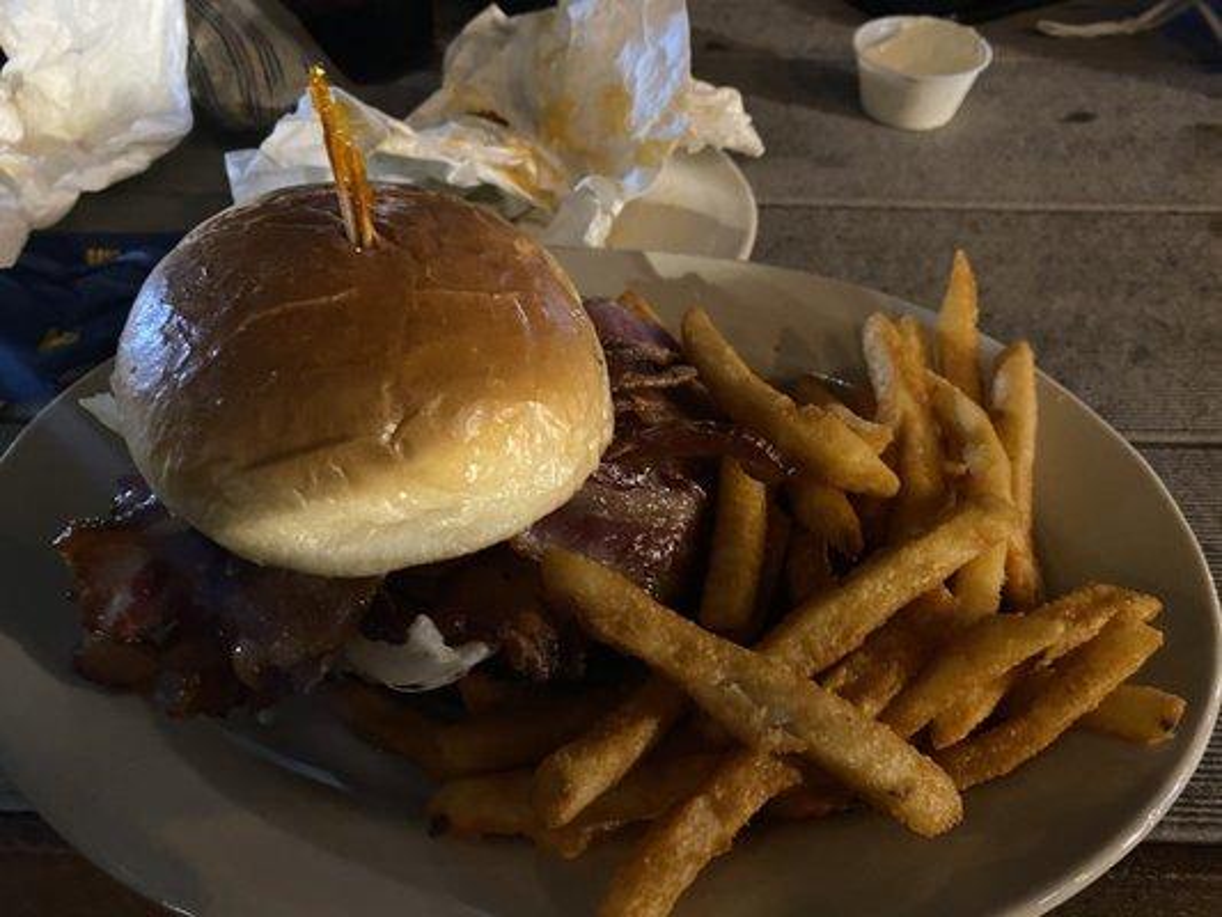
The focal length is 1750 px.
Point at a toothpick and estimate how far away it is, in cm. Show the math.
Pixel: (345, 163)
Endpoints: (317, 65), (367, 246)
Apparent size = √((367 − 317)² + (246 − 65)²) = 188 px
Real size ≈ 4.2 cm
Depth = focal length × real size ÷ apparent size = 1750 × 4.2 ÷ 188 = 39.1 cm
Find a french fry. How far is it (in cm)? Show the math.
Pixel: (760, 693)
Endpoints: (544, 565), (957, 817)
Apparent size = √((957 − 544)² + (817 − 565)²) = 484 px
Real size ≈ 10.0 cm
Depth = focal length × real size ÷ apparent size = 1750 × 10.0 ÷ 484 = 36.2 cm
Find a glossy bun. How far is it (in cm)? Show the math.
Pixel: (361, 383)
Endpoints: (113, 379), (608, 393)
Apparent size = √((608 − 113)² + (393 − 379)²) = 495 px
Real size ≈ 11.0 cm
Depth = focal length × real size ÷ apparent size = 1750 × 11.0 ÷ 495 = 38.9 cm
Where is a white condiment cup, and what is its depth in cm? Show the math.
Pixel: (909, 88)
Endpoints: (858, 69), (970, 88)
Apparent size = √((970 − 858)² + (88 − 69)²) = 114 px
Real size ≈ 4.5 cm
Depth = focal length × real size ÷ apparent size = 1750 × 4.5 ÷ 114 = 69.1 cm
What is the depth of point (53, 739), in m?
0.394
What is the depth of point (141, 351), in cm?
40.3
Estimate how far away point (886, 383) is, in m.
0.454
